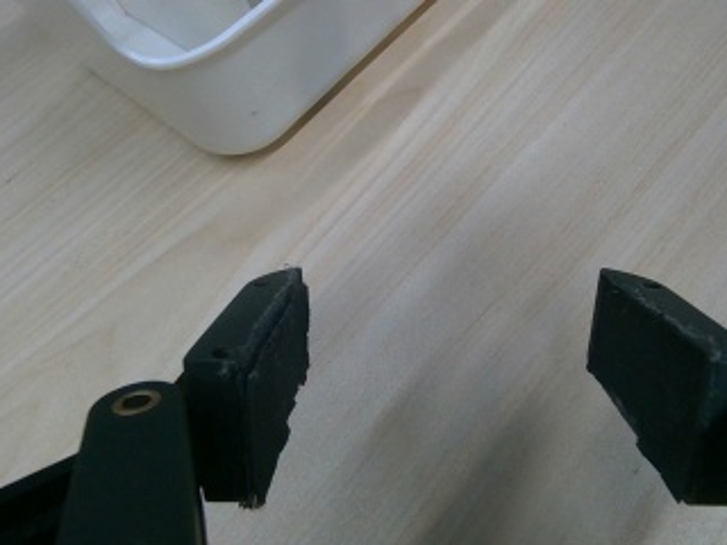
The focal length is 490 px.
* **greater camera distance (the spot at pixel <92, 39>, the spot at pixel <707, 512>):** The spot at pixel <92, 39>
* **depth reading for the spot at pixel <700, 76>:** 0.157 metres
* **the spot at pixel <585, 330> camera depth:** 0.131 metres
